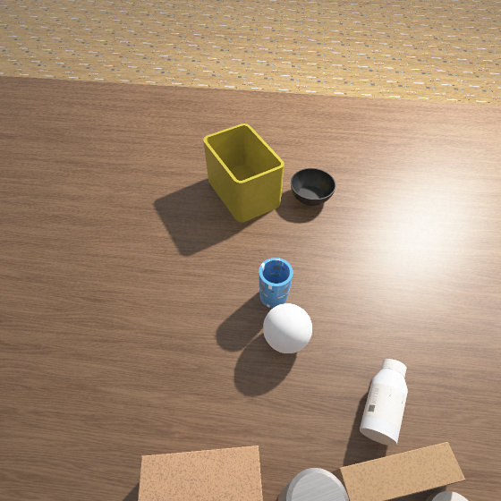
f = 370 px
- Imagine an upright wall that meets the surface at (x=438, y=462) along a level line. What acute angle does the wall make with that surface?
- 90 deg
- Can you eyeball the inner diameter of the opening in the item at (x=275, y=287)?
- 0.039 metres
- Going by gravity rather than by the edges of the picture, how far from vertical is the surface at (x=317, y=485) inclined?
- 90 deg
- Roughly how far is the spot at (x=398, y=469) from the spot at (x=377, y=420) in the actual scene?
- 0.050 metres
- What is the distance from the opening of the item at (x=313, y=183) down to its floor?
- 0.031 metres
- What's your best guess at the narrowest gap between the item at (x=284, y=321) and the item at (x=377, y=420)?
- 0.092 metres
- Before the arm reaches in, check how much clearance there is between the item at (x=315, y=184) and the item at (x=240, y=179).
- 0.019 metres
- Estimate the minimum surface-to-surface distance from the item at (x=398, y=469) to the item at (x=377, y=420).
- 0.010 metres
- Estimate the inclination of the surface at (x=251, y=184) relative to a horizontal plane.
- 89 deg
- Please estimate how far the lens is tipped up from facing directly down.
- 36 deg
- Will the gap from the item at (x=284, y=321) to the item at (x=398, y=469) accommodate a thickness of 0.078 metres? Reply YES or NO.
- YES
